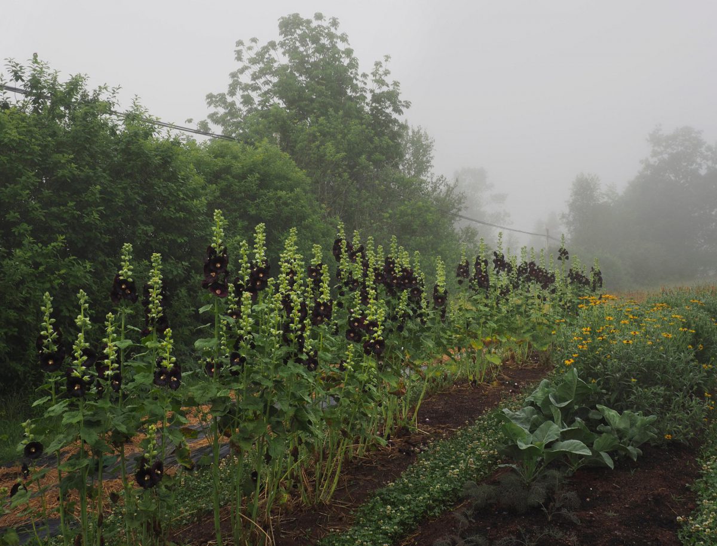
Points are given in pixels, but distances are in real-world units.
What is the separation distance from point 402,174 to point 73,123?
15515 millimetres

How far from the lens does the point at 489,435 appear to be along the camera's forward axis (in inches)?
188

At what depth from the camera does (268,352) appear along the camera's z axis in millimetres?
3205

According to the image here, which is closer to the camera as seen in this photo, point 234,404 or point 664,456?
point 234,404

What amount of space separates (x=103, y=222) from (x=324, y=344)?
6204 millimetres

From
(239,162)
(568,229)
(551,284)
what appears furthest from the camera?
(568,229)

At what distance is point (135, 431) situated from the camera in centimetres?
275

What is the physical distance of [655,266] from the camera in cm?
4588

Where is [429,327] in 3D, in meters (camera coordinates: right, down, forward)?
(0.78, 0.60, 5.55)

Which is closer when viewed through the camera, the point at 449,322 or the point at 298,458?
the point at 298,458

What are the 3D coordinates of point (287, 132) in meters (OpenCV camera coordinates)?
(-2.77, -5.46, 19.77)

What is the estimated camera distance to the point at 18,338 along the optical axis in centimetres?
734

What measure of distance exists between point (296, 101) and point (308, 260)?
9.68 meters

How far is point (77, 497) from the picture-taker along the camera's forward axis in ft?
14.2

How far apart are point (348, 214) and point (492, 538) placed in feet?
59.0

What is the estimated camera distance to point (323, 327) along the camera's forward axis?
146 inches

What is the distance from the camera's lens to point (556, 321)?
8.11 meters

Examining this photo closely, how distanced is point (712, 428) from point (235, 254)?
28.2ft

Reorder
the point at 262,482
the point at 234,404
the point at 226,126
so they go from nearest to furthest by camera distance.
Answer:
1. the point at 234,404
2. the point at 262,482
3. the point at 226,126

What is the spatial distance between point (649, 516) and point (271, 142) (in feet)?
58.9

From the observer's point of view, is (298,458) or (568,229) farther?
(568,229)

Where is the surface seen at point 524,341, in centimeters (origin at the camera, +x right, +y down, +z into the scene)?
(274, 114, 842)

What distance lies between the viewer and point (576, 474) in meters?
3.92
